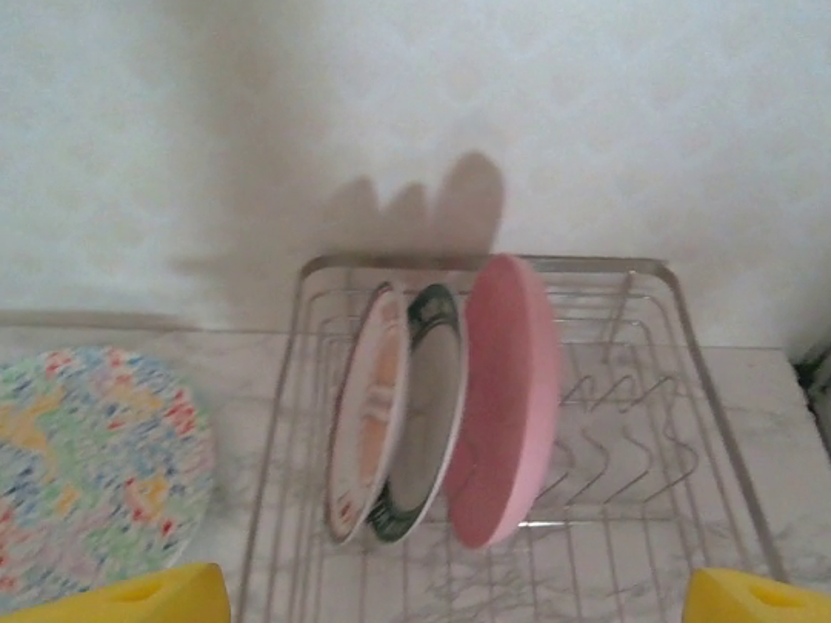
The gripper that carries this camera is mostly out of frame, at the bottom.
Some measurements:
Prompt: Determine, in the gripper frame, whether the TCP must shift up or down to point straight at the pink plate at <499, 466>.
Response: Move the gripper down.

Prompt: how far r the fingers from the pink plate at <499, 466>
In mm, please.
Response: It's 250 millimeters.

